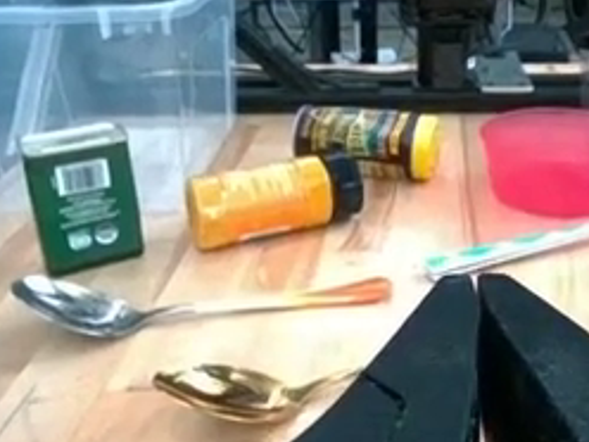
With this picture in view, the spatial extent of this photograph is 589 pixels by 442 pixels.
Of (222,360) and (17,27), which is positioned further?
(17,27)

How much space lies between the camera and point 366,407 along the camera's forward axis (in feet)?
0.224

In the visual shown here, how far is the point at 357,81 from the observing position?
78.5 centimetres

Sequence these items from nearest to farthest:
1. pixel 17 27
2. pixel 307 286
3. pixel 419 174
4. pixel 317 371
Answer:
pixel 317 371, pixel 307 286, pixel 17 27, pixel 419 174

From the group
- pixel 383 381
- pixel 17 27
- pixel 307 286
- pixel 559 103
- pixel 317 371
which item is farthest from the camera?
pixel 559 103

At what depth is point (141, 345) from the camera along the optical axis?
422 millimetres

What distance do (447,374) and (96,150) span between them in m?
0.426

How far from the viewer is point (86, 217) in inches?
19.32

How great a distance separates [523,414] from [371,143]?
0.521 meters

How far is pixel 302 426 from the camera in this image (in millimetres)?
351

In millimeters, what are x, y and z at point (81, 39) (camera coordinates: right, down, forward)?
(-133, -117, 516)

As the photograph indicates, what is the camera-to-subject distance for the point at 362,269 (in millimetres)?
475

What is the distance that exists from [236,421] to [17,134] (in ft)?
1.003

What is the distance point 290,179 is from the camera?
1.680 ft

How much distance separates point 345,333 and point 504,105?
397 mm

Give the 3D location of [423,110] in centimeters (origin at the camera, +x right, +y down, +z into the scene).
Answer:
(12.8, -10.8, 74.0)

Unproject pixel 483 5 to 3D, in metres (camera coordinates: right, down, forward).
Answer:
(0.175, -0.199, 0.685)

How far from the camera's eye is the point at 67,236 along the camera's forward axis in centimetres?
49.2

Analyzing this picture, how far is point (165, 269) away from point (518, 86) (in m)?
0.412

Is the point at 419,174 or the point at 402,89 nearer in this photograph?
the point at 419,174

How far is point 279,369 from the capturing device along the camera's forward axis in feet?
1.282

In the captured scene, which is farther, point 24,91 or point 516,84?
point 516,84
